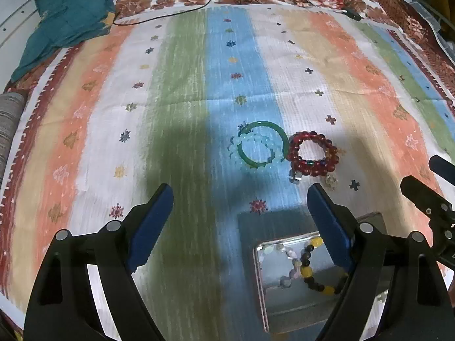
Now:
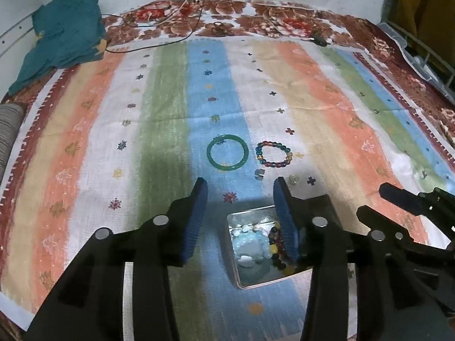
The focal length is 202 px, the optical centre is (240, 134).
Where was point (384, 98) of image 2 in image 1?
[423, 85]
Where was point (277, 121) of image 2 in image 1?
[316, 106]
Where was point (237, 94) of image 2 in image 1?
[266, 71]
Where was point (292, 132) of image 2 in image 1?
[333, 120]
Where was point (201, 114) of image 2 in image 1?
[222, 94]
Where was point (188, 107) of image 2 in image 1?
[207, 86]
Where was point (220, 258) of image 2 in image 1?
[243, 282]
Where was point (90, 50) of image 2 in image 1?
[96, 24]
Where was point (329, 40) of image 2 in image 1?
[362, 14]
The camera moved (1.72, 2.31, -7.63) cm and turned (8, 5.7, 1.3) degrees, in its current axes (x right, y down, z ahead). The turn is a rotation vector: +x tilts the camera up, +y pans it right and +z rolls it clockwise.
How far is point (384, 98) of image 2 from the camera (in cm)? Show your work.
Same point in image 1: (423, 85)
Lens distortion: too large to triangulate
Depth ≈ 56.7 cm
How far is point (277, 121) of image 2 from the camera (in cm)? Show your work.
Same point in image 1: (316, 106)
Lens distortion: too large to triangulate
Depth ≈ 41.6 cm
